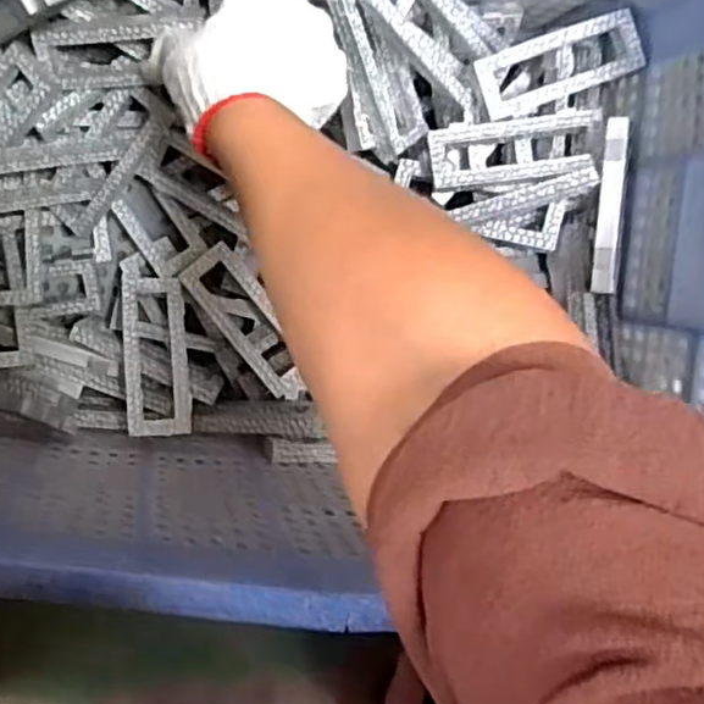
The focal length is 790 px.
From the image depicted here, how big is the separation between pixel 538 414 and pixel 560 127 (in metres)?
0.39

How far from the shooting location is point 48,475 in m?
0.44

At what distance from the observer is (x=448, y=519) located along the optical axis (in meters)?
0.23

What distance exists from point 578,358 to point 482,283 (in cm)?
3.7

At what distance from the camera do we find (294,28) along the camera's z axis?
1.474 feet

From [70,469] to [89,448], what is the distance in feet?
0.16

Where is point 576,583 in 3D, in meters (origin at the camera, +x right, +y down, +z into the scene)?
(0.049, 0.052, 0.197)

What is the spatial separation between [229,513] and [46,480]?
4.13 inches

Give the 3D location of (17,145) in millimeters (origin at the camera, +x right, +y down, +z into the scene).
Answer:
(-218, -135, 484)

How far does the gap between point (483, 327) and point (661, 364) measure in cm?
32.7

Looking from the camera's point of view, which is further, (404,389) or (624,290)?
(624,290)

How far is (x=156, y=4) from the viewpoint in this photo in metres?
0.47

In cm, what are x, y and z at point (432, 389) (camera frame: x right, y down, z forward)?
(2.3, 1.1, 25.6)

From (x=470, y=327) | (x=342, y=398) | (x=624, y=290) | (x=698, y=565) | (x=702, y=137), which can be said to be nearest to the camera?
(x=698, y=565)

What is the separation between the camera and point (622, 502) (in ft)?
0.70

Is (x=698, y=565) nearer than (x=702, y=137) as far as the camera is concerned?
Yes

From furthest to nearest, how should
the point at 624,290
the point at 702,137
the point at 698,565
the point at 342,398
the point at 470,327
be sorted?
the point at 624,290, the point at 702,137, the point at 342,398, the point at 470,327, the point at 698,565

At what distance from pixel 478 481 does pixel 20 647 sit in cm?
49.4

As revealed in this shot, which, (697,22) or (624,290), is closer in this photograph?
(697,22)

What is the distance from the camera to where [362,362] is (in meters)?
0.28

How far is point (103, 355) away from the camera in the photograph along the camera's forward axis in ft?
1.76

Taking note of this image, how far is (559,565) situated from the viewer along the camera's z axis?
0.661 ft

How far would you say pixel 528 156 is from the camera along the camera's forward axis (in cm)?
56.2
